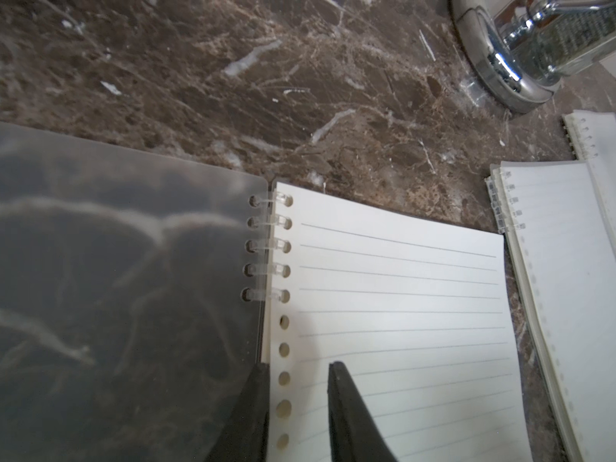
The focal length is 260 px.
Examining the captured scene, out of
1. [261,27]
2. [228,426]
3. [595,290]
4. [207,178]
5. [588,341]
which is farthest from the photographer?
[595,290]

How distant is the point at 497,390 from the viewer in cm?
16.8

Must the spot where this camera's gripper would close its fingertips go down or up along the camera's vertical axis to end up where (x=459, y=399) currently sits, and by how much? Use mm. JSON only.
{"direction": "down", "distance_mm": 39}

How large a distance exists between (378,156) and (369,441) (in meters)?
0.139

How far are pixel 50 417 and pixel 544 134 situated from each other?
41.2 cm

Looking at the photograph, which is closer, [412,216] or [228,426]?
[228,426]

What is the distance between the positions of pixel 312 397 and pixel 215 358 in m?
0.045

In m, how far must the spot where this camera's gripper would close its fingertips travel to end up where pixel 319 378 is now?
0.024

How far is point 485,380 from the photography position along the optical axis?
0.538 feet

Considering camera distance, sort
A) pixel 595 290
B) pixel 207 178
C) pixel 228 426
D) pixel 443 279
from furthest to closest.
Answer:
pixel 595 290 > pixel 443 279 > pixel 207 178 > pixel 228 426

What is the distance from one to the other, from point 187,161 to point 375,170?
10.6cm

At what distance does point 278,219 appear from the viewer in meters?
0.121

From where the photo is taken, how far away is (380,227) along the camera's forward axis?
0.488ft

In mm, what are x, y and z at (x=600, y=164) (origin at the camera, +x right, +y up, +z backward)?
(333, 71, -308)

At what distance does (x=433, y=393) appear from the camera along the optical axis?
0.468 feet

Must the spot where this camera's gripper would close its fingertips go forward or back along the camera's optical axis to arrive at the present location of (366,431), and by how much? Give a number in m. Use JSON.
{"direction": "back", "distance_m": 0.030}

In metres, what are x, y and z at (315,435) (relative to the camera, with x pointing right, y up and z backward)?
(0.003, -0.081, -0.110)

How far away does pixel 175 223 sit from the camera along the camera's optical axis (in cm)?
10.4

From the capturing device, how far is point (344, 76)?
0.164 metres

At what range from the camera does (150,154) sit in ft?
0.342

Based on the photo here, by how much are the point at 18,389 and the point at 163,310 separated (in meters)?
0.043

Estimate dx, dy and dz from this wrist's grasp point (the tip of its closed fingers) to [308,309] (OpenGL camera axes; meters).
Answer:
(0.004, 0.017, -0.023)

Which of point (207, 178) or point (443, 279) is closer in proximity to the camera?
point (207, 178)

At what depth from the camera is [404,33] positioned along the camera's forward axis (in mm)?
202

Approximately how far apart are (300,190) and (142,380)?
97 mm

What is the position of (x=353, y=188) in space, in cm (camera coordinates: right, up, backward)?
(2.6, 2.3, -15.0)

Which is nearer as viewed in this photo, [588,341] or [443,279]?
[443,279]
